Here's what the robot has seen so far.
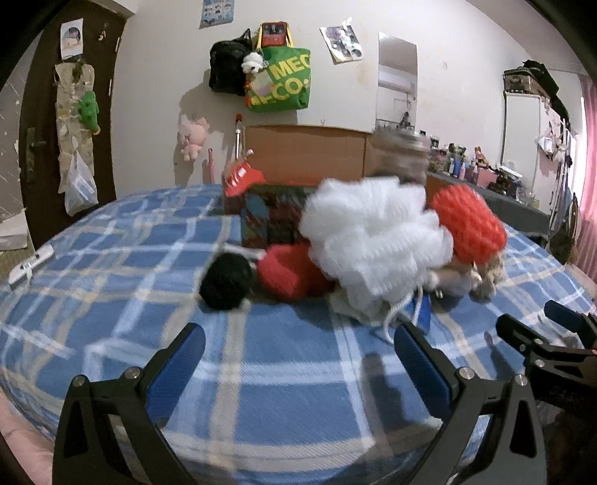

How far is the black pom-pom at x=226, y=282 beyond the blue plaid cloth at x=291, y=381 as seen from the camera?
0.032m.
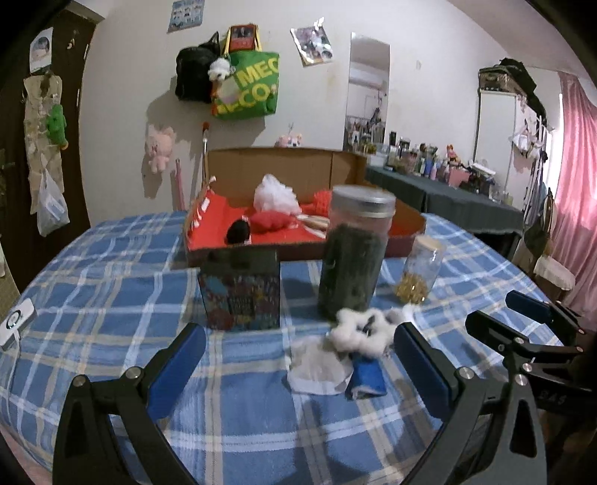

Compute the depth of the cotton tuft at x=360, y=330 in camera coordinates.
0.190m.
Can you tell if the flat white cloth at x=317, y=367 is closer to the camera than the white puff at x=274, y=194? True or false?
True.
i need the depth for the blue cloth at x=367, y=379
0.152m.
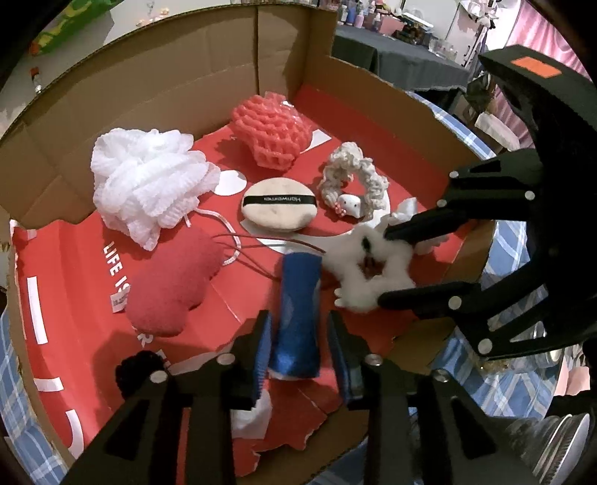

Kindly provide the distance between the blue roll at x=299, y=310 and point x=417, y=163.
0.175m.
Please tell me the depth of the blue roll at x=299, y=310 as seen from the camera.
0.123m.
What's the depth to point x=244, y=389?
0.066m.
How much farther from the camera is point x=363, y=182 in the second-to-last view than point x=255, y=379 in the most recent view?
0.436m.
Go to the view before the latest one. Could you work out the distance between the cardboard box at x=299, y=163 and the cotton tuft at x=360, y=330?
0.410m.
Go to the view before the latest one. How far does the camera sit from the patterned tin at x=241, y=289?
0.182m.
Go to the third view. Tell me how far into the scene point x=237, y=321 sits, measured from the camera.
0.134m.
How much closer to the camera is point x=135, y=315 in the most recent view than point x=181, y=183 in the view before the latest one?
1.038m.
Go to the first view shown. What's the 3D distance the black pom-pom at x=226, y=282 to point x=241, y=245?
0.098m.
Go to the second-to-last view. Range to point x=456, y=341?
0.197m.
